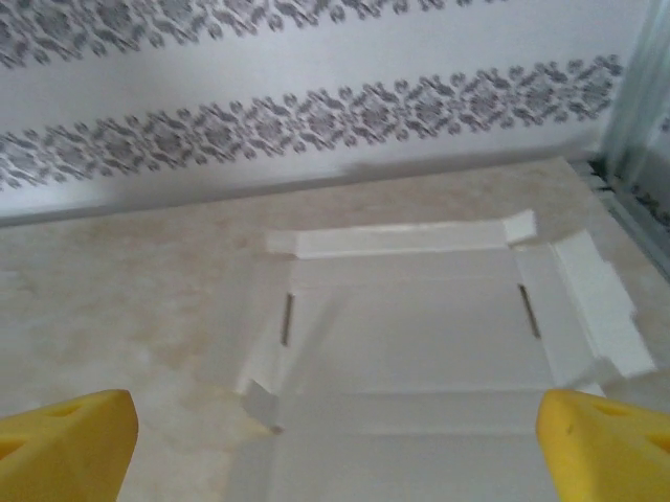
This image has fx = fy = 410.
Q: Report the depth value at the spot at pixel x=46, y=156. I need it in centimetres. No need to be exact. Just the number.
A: 48
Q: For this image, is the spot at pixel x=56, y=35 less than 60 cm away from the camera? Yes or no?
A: yes
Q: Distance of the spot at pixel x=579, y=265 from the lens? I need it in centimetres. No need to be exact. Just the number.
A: 34
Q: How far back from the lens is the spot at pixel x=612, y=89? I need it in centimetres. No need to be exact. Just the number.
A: 44
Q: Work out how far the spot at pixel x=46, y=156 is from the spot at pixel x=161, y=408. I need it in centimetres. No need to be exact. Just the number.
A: 35
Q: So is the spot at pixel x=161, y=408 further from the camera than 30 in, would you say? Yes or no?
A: no
